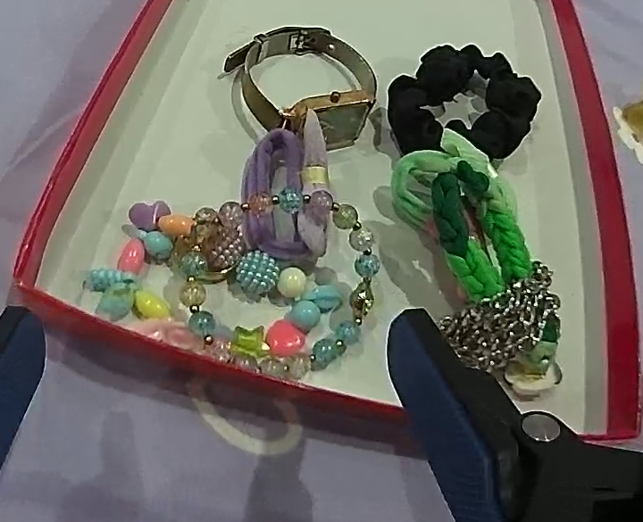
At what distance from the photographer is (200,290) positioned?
172 mm

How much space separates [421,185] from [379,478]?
0.105 m

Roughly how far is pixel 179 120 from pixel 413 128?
0.092 m

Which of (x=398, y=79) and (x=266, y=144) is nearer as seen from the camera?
(x=266, y=144)

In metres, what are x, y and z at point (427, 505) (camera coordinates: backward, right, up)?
(-0.163, 0.036, -0.079)

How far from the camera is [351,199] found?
0.208m

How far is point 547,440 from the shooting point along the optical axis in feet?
0.249

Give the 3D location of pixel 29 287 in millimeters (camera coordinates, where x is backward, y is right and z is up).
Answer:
(-131, -76, -9)

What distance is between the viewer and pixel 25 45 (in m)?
0.177

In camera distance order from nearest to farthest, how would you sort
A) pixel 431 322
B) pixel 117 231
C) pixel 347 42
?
1. pixel 431 322
2. pixel 117 231
3. pixel 347 42

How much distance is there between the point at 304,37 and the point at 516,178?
0.116 metres

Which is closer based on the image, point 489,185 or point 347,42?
point 489,185

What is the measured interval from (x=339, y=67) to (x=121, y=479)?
18.8 cm

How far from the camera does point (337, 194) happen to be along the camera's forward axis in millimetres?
207

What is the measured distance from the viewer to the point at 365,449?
16.8cm

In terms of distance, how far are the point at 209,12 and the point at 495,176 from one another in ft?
0.464

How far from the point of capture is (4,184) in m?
0.158

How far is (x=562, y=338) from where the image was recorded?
0.211 m

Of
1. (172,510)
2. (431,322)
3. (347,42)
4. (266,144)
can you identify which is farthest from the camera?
(347,42)

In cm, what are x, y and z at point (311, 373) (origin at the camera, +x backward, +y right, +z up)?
(-17.4, -0.3, -3.6)

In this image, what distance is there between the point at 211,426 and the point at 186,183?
8.4 centimetres

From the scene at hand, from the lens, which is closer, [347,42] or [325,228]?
[325,228]

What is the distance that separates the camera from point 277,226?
173 millimetres
